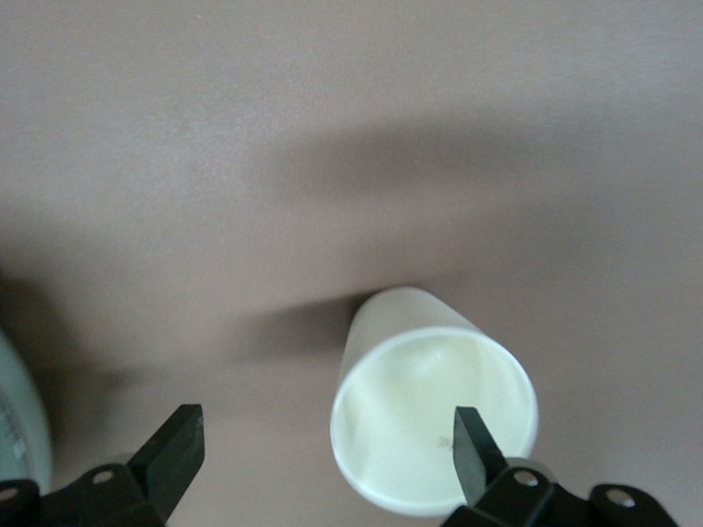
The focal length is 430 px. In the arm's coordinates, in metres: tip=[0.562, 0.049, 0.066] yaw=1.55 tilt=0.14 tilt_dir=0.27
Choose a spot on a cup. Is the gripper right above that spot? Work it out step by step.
Cup: at (428, 417)
Spot straight below the gripper: (328, 429)
Error right in the image ~ 0.046 m
Error up in the image ~ -0.020 m (as if seen from straight overhead; perspective puts the point's pixel above the landing spot)
Image right, in the arm's axes = (cos(yaw), sin(yaw)) = (cos(1.55), sin(1.55)) = (0.021, 1.000)
Image up, in the arm's axes = (-sin(yaw), cos(yaw)) = (-1.000, 0.021)
Move = error right * image right + error up * image up = 0.046 * (0.021, 1.000) + (-0.020) * (-1.000, 0.021) = (0.021, 0.046) m
Goal = tip + move = (0.562, 0.049) + (0.021, 0.046) = (0.583, 0.095) m
Distance to move = sqrt(0.021**2 + 0.046**2) = 0.051 m
Lined up (within 0.02 m)? 0.051 >= 0.02, so no
